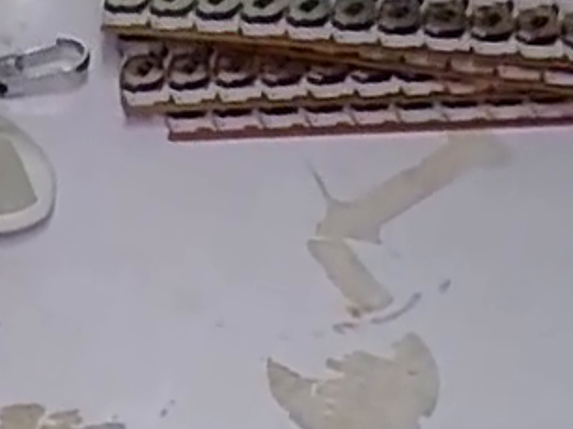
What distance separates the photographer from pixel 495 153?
464 millimetres

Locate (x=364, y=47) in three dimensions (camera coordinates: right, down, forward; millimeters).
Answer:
(30, -65, 469)

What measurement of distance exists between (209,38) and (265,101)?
35 mm

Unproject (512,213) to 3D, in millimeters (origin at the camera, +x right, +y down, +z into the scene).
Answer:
(80, -1, 440)

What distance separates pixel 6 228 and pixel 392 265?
0.445 ft

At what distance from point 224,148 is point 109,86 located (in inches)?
2.17

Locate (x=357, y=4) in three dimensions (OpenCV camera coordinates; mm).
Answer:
(28, -83, 477)

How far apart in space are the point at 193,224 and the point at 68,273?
0.051m

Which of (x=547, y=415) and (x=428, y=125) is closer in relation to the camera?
(x=547, y=415)

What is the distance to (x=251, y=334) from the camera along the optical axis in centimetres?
40.0

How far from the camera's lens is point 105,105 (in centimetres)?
46.7

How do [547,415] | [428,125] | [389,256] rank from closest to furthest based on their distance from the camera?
[547,415], [389,256], [428,125]

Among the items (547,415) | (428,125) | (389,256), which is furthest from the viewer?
(428,125)

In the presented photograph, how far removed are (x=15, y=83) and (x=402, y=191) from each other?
6.11 inches

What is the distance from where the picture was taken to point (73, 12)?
1.587ft

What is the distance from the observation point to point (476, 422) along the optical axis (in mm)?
381

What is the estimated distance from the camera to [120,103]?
0.466 m

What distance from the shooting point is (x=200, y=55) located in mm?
468

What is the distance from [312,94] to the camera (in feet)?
1.531

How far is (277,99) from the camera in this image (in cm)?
46.4

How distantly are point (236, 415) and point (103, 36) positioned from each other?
0.174 m

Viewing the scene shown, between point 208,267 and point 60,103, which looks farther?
point 60,103
